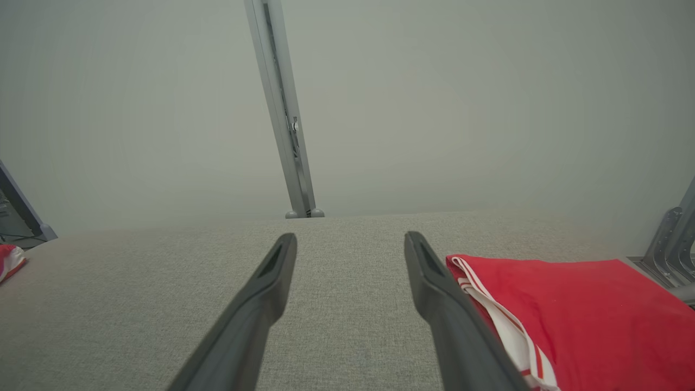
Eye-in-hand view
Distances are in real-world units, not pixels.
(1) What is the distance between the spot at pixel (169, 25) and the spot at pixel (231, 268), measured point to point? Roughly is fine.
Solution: 609 mm
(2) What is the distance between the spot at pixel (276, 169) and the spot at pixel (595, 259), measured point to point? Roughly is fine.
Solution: 676 mm
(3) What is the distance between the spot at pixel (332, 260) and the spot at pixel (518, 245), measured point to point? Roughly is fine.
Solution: 253 mm
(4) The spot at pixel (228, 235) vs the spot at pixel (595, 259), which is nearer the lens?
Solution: the spot at pixel (595, 259)
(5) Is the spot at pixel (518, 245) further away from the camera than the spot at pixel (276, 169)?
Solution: no
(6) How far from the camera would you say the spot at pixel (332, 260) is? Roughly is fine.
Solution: 355 mm
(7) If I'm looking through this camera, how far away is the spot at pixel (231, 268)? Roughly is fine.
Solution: 355 mm
